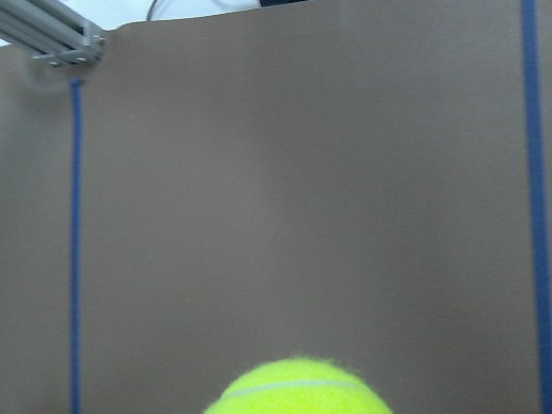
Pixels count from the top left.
Input: How much farther into the scene does the point at (25, 175) lie than the point at (284, 118), in mm?
Output: around 110 millimetres
Input: Which one is less deep in the scene, the point at (511, 232) or the point at (138, 141)?
Output: the point at (511, 232)
Input: Find the distance between the point at (248, 91) and the camera. Report lengths in mm.
Output: around 472 millimetres
Input: Depth of the point at (320, 63) from the viewer, in mm?
Output: around 448 millimetres
Input: I want to know how far the point at (138, 141) is from the point at (248, 91). Report lengths in mm.
Output: around 134 millimetres
Input: How far is the point at (433, 407) from where the picture was taken, in mm?
Output: around 399 millimetres
Input: How much distance lies between the point at (433, 407) and the point at (511, 232), point to point, in mm?
Output: around 153 millimetres
